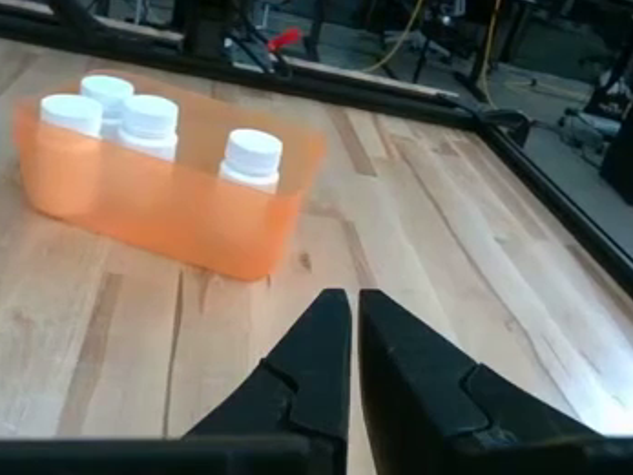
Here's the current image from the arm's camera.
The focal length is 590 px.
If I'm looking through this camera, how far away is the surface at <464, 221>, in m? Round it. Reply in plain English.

Seen from the camera, the surface at <464, 221> lies at a depth of 0.53 meters.

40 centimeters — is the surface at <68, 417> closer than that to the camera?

Yes

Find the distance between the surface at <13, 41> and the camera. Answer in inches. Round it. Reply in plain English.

Along the camera's viewing axis, the surface at <13, 41> is 25 inches out.

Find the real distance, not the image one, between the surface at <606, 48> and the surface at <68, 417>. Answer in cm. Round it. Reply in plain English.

The surface at <68, 417> lies at a distance from the surface at <606, 48> of about 482 centimeters.

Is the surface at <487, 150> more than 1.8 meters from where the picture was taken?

No

